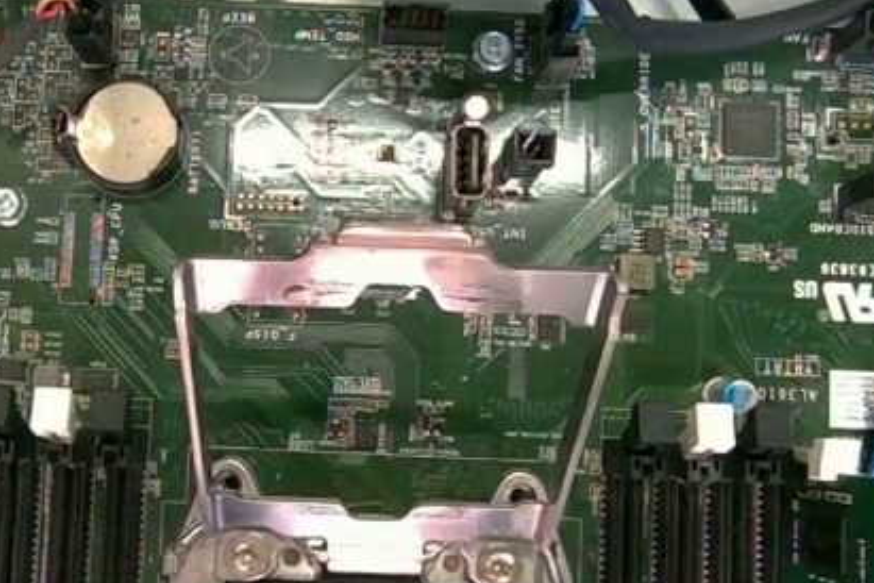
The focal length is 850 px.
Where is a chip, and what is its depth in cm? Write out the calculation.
Location: (749, 126)
Edge pixels: (721, 130), (779, 130)
Span in the image = 779 - 721 = 58 px
Actual span ≈ 1.1 cm
Distance from the camera = focal length × actual span / span in the image = 850 × 1.1 / 58 = 16.1 cm
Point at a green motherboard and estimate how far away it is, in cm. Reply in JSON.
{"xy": [698, 175], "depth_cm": 16.6}
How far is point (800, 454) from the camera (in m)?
0.15
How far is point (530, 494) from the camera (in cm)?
16.0
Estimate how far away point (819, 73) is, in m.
0.17
